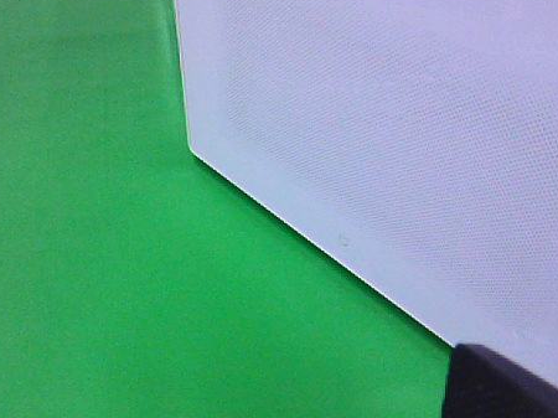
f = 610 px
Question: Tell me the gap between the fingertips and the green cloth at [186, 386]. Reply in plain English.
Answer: The gap between the jaw tips and the green cloth at [186, 386] is about 29.7 cm.

